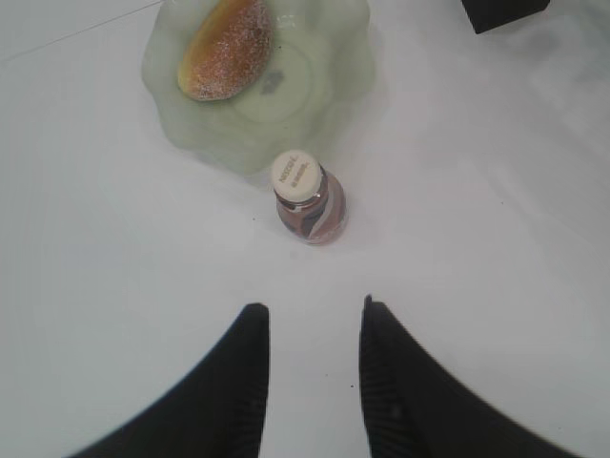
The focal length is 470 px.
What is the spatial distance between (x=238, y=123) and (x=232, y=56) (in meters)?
0.07

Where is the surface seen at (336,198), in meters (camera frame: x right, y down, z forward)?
(0.024, -0.011, 0.357)

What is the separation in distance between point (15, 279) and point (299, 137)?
0.32m

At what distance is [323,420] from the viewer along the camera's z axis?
42.1 centimetres

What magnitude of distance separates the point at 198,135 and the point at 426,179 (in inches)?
8.75

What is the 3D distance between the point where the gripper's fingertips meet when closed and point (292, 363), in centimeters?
33.0

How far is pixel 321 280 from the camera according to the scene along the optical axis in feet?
1.45

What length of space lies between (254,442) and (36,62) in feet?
1.82

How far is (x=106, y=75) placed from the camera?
1.674 feet

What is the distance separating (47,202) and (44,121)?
0.09m

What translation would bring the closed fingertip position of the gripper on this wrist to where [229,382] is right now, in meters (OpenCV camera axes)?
(-0.015, -0.002, -0.038)

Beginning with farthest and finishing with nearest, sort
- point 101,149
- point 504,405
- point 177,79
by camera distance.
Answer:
point 101,149 → point 177,79 → point 504,405

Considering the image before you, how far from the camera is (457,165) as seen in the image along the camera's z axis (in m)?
0.45

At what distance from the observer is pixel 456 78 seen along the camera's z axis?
1.511 ft

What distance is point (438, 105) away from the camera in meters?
0.46

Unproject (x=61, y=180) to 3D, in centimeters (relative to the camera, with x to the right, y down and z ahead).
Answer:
(-25.5, -3.4, 49.5)

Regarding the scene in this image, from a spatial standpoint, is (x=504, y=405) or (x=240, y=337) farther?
(x=504, y=405)

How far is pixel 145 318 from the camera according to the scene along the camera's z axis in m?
0.46

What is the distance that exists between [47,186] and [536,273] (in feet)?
1.60

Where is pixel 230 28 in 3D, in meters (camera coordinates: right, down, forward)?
(-0.068, -0.168, 0.429)

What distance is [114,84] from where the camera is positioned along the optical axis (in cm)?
50.7

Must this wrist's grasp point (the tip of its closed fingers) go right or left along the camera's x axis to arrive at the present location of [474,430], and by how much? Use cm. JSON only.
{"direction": "right", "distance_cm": 2.2}

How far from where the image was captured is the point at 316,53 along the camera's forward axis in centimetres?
48.2

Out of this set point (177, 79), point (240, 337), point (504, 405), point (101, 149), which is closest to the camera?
point (240, 337)

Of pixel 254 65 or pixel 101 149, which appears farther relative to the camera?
pixel 101 149

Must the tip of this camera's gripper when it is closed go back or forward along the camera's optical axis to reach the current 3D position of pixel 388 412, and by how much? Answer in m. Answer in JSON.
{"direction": "back", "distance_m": 0.031}

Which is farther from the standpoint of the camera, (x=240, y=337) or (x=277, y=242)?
(x=277, y=242)
